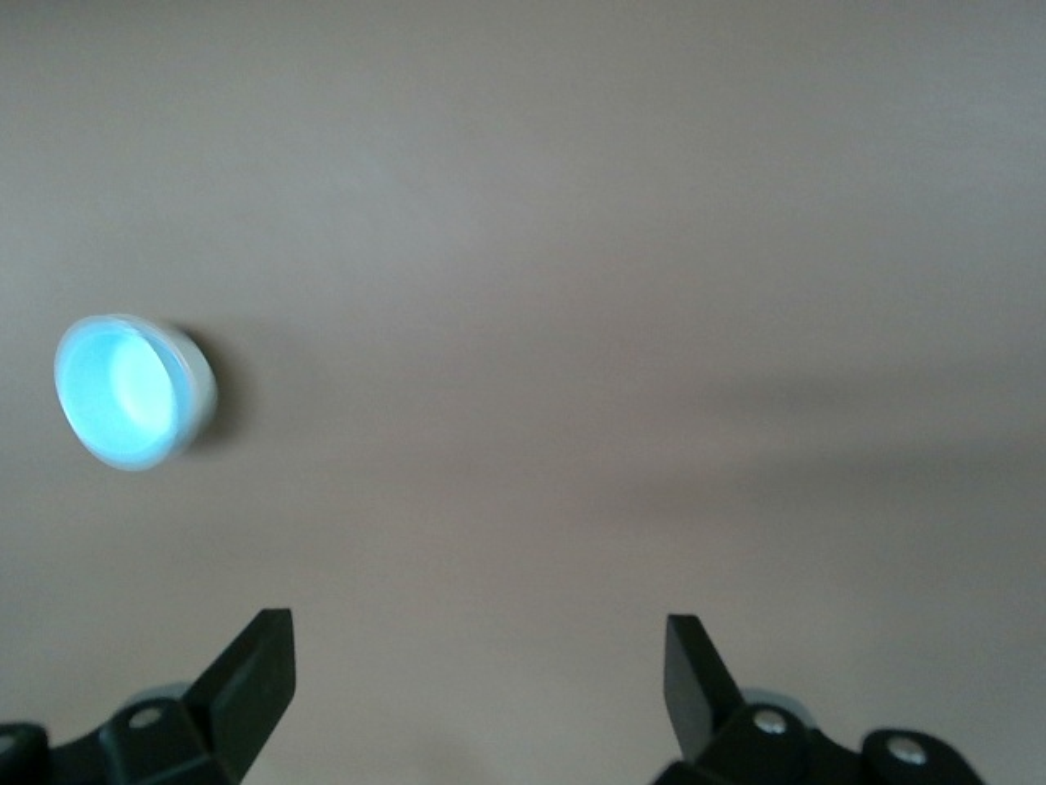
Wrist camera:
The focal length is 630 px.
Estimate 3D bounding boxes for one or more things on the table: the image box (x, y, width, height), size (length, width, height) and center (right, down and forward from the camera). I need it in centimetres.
- light blue cup: [54, 314, 163, 157]; [13.1, 12.6, 5.1]; [-34.4, -0.4, 56.7] cm

